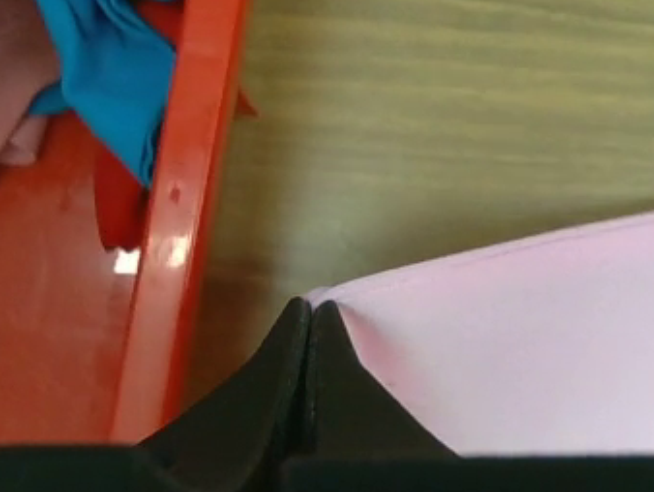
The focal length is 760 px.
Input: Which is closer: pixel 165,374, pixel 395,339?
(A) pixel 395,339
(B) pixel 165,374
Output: (B) pixel 165,374
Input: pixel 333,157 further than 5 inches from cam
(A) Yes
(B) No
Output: (A) Yes
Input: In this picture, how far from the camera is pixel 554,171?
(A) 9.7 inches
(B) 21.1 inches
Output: (A) 9.7 inches
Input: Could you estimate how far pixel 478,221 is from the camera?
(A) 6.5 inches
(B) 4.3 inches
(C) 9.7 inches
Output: (C) 9.7 inches
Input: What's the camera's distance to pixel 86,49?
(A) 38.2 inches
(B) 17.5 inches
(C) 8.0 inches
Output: (C) 8.0 inches
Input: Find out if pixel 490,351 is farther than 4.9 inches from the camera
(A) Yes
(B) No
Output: (A) Yes
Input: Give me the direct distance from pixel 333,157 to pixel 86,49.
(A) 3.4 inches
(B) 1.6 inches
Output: (A) 3.4 inches
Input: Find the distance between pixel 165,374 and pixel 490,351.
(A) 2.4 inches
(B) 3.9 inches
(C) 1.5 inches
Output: (B) 3.9 inches
